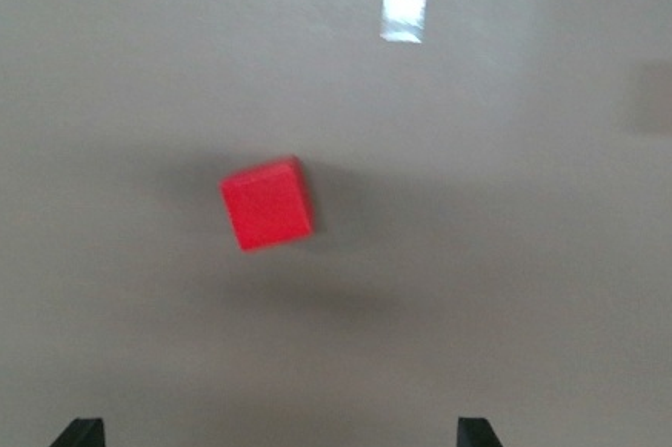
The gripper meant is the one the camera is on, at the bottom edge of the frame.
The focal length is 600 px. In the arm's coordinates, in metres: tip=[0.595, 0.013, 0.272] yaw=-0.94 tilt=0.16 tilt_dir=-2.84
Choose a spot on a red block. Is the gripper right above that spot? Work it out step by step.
Red block: at (265, 195)
Going straight down, the gripper lands at: (324, 203)
Error right in the picture: about -0.035 m
Error up in the picture: about 0.018 m
Picture right, in the arm's axes = (cos(yaw), sin(yaw)) = (cos(-0.94), sin(-0.94)) = (0.590, -0.808)
Picture up, in the arm's axes = (-sin(yaw), cos(yaw)) = (0.808, 0.590)
Move = error right * picture right + error up * picture up = -0.035 * (0.590, -0.808) + 0.018 * (0.808, 0.590) = (-0.006, 0.039) m
New position = tip + move = (0.595, 0.013) + (-0.006, 0.039) = (0.589, 0.052) m
Length of the move = sqrt((-0.006)^2 + 0.039^2) = 0.039 m
Lined up (within 0.02 m)? 0.039 >= 0.02, so no
